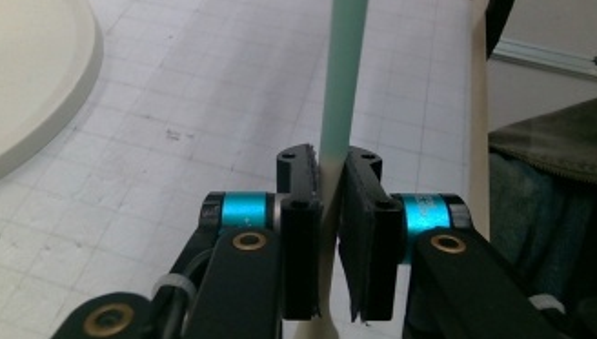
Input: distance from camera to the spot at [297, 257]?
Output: about 8.0 cm
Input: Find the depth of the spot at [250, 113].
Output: about 22.9 cm
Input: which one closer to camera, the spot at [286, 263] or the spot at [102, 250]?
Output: the spot at [286, 263]
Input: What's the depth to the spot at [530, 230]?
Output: about 29.6 cm
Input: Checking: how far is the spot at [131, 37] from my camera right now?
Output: about 25.8 cm
